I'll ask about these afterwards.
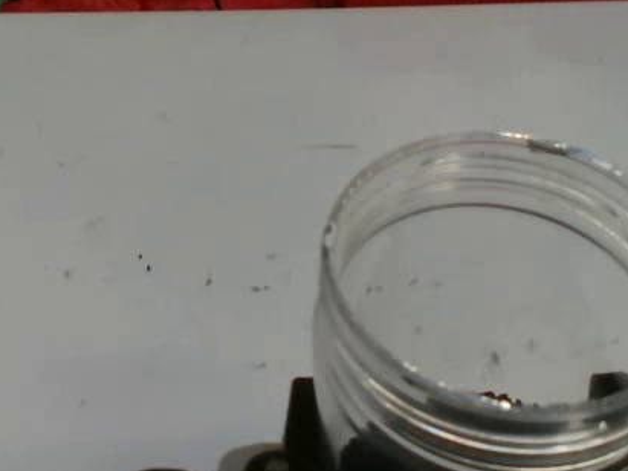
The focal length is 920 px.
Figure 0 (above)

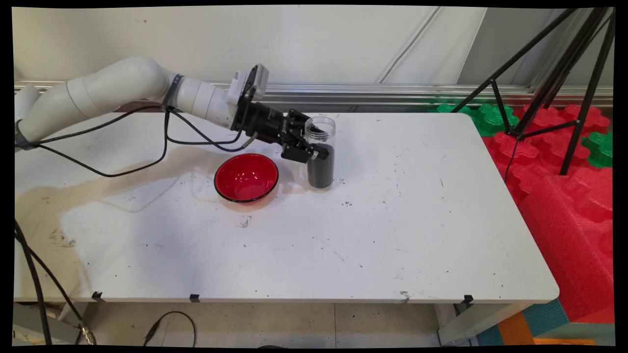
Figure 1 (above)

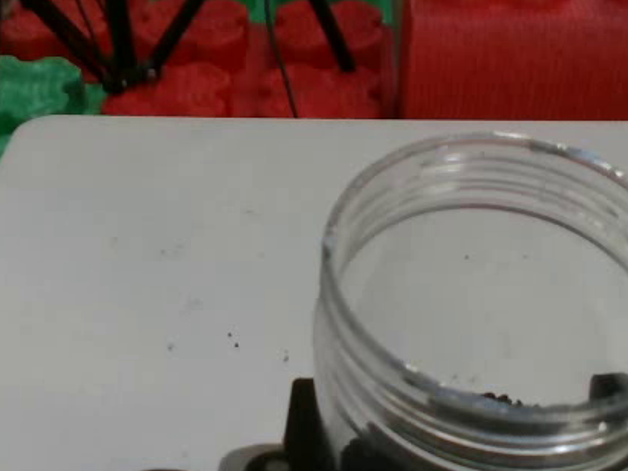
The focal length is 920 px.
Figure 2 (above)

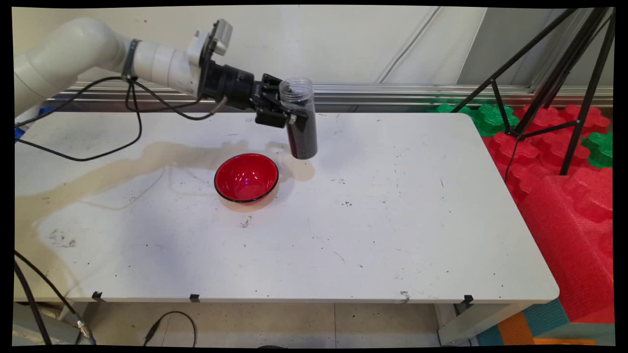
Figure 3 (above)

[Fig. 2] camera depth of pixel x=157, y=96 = 90.9 centimeters
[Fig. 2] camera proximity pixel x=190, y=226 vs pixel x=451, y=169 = pixel x=451, y=169
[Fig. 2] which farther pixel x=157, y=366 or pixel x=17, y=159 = pixel x=17, y=159
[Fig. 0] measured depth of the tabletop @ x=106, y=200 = 49.8 centimeters
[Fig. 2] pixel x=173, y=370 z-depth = 53.7 centimeters
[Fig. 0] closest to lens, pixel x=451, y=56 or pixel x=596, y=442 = pixel x=596, y=442
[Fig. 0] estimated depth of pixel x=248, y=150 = 53.5 centimeters
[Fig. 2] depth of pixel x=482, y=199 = 18.2 centimeters
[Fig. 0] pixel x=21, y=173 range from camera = 51.6 centimeters
